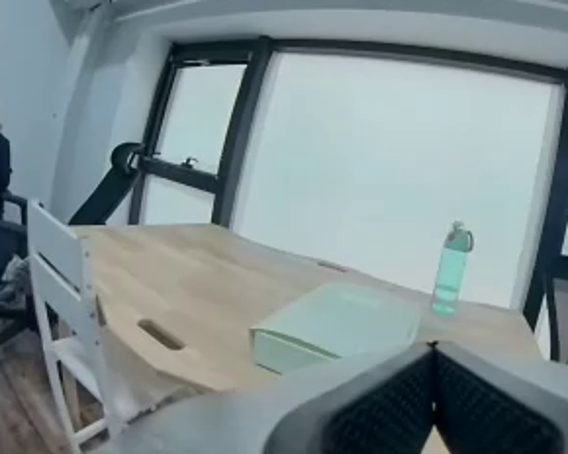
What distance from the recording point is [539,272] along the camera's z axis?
86.0 cm

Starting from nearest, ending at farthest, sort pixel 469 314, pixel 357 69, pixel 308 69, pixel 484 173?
pixel 469 314
pixel 484 173
pixel 357 69
pixel 308 69

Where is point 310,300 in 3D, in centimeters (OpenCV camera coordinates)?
(4.9, 15.1, 62.3)

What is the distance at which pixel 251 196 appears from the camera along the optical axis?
5.810 ft

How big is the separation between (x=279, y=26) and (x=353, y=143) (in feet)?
2.499

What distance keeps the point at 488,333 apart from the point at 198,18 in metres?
2.061

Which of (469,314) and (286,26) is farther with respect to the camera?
(286,26)

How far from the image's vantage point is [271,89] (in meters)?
1.679

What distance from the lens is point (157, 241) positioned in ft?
3.546

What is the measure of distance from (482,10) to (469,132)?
0.525m

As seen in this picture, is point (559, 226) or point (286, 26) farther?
point (286, 26)

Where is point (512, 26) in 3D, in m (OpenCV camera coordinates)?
(0.738, -0.731, 0.675)

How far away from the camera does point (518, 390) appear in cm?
5.8

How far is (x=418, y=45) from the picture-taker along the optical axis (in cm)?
111.8

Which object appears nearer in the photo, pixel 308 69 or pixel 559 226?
pixel 559 226

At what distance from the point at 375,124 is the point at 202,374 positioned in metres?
1.237

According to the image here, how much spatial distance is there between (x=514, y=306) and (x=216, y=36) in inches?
89.67

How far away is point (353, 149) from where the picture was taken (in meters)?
1.389

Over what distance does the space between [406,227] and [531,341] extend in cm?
77.0

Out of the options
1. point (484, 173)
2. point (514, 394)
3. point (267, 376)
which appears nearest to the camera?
point (514, 394)

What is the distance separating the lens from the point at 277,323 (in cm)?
50.6

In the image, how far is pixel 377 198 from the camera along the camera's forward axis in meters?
1.329

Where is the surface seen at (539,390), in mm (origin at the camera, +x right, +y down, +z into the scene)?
(61, 47, 53)
